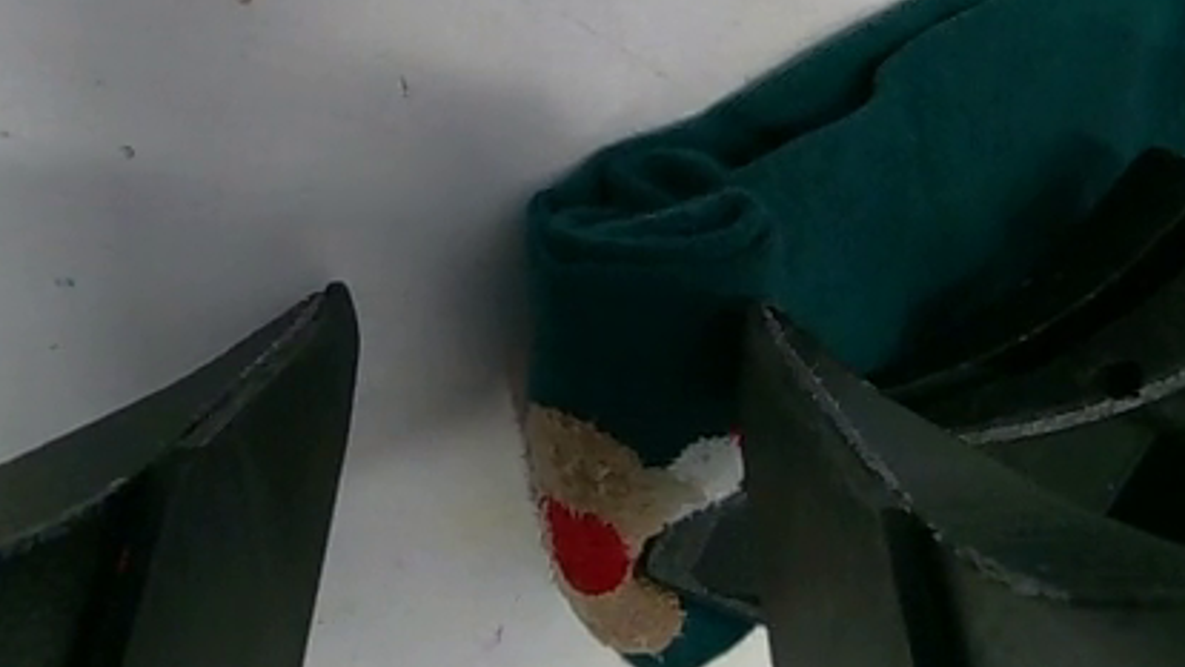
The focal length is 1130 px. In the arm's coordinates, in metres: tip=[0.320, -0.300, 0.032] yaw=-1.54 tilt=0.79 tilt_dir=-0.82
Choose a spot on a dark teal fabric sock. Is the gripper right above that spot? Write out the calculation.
Dark teal fabric sock: pixel (888, 181)
Going straight down, the gripper lands at: (513, 301)
Error right in the picture ≈ 0.077 m
Error up in the picture ≈ 0.001 m
Picture right, in the arm's axes = (cos(yaw), sin(yaw)) = (cos(-1.54), sin(-1.54)) = (0.031, -1.000)
Picture up, in the arm's axes = (-sin(yaw), cos(yaw)) = (1.000, 0.031)
Move = error right × picture right + error up × picture up = 0.077 × (0.031, -1.000) + 0.001 × (1.000, 0.031) = (0.003, -0.077) m
Target = tip + move = (0.320, -0.300) + (0.003, -0.077) = (0.323, -0.377) m
Length of the move = √(0.003² + (-0.077)²) = 0.077 m
Lined up (within 0.02 m)? 0.077 ≥ 0.02, so no
